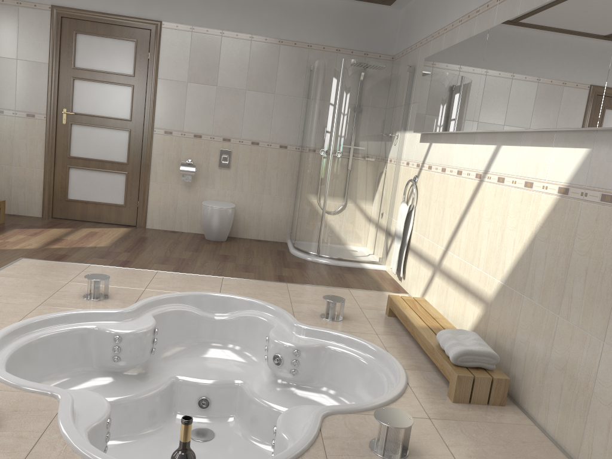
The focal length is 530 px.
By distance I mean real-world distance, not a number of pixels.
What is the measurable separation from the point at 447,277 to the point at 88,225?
3.72 meters

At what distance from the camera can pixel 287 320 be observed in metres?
3.33

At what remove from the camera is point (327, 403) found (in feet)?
10.2

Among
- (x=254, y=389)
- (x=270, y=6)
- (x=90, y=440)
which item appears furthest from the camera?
(x=270, y=6)

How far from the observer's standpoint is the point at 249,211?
578cm

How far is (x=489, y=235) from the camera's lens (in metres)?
3.03

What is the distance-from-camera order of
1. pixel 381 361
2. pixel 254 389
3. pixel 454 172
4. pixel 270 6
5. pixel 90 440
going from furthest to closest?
pixel 270 6 → pixel 454 172 → pixel 254 389 → pixel 381 361 → pixel 90 440

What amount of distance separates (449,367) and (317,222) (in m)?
2.70

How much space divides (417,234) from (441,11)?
182 cm

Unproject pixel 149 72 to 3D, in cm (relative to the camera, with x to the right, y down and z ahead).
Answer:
(-160, -161, 542)

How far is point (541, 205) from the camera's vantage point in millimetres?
2530

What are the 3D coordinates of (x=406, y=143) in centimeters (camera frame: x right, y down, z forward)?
(92, -79, 485)

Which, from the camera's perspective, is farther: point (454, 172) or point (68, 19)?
point (68, 19)

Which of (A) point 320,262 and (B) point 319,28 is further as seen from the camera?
(B) point 319,28

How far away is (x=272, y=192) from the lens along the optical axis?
5763mm

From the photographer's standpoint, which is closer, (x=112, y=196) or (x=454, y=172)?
(x=454, y=172)

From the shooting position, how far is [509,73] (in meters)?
2.82

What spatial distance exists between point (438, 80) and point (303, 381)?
237cm

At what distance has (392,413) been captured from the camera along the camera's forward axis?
6.65ft

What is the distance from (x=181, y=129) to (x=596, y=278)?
443 centimetres

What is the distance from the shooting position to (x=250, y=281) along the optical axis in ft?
13.5

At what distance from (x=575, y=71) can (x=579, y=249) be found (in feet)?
2.45

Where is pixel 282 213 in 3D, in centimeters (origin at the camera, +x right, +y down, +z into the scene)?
(-25, -17, 582)
